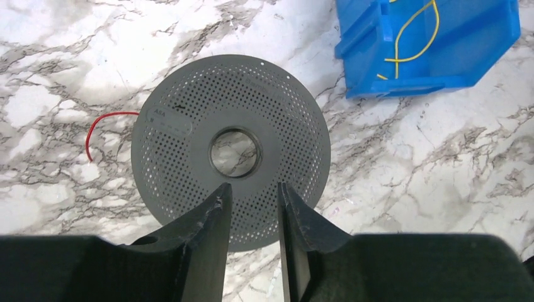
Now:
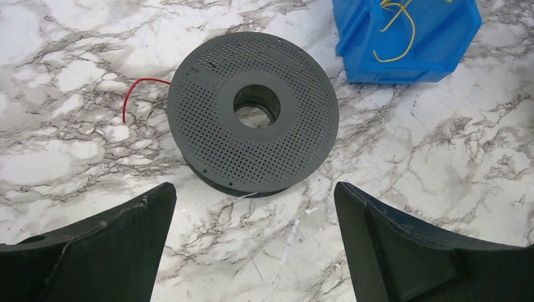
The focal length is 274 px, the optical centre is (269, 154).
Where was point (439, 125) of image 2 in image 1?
[447, 139]
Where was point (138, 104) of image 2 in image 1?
[105, 137]
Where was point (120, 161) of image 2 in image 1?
[93, 204]
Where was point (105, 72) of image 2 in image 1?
[61, 99]
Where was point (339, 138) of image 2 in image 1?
[332, 162]
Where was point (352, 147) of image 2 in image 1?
[347, 172]
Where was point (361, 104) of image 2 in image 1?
[361, 119]
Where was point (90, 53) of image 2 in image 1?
[39, 76]
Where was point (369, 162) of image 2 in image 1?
[364, 187]
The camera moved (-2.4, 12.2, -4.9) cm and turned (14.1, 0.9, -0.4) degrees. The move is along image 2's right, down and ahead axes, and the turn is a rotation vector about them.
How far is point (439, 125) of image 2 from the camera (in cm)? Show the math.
In image 1: (447, 139)
Lens distortion: small
With the camera's turn undone = (447, 139) rotated by (-14.1, -0.9, 0.4) degrees = (444, 208)
Parallax in y = 208 - 125 = 83 px
Pixels from centre = 208 - 154 = 54 px
Depth = (focal length · move down - pixels from centre · move ahead) / parallax = (274 · 12.2 - 54 · (-4.9)) / 83 = (3342.8 - (-264.6)) / 83 = 3607.4 / 83 = 43.5 cm
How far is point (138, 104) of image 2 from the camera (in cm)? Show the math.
In image 1: (105, 137)
Lens distortion: small
With the camera's turn undone = (105, 137) rotated by (-14.1, -0.9, 0.4) degrees = (96, 204)
Parallax in y = 204 - 104 = 100 px
Pixels from centre = 204 - 154 = 50 px
Depth = (focal length · move down - pixels from centre · move ahead) / parallax = (274 · 12.2 - 50 · (-4.9)) / 100 = (3342.8 - (-245)) / 100 = 3587.8 / 100 = 35.9 cm
